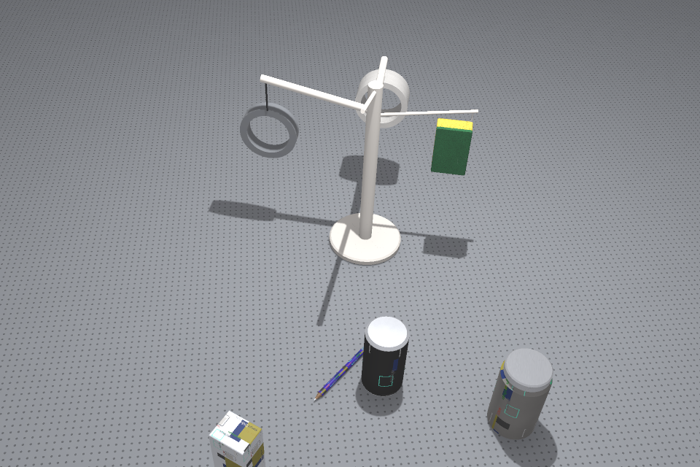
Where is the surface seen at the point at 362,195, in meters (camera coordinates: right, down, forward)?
(0.023, -0.068, 1.259)

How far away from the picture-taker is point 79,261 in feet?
4.187

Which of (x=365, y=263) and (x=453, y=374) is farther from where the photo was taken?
(x=365, y=263)

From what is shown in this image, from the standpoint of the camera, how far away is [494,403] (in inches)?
40.08

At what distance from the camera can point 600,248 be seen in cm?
135.3

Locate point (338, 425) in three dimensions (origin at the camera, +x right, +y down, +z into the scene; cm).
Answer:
(-1.7, 28.9, 104.6)

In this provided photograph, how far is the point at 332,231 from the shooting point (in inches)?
52.74

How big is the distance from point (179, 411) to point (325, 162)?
0.667 m

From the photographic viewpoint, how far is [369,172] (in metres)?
1.217

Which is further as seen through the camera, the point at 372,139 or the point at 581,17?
the point at 581,17

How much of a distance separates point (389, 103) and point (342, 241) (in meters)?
0.524

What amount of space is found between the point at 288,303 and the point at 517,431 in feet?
1.442

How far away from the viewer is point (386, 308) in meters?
1.220

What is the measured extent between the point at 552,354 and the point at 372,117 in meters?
0.494

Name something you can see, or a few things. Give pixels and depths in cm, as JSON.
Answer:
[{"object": "jar", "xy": [520, 393], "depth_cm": 95.9}]

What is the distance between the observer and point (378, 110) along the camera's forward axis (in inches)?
44.57

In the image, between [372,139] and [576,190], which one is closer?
[372,139]

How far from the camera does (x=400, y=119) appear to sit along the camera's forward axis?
1.301 m
